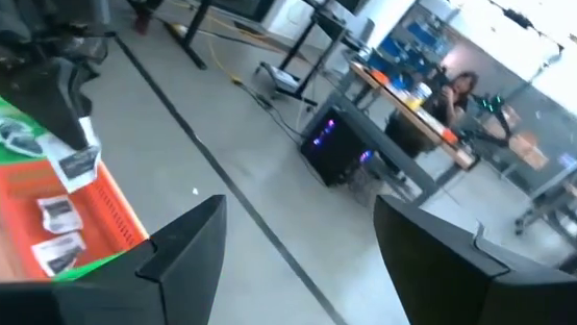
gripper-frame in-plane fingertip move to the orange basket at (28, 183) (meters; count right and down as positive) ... -0.304, 0.123
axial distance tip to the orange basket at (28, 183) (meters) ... 0.262
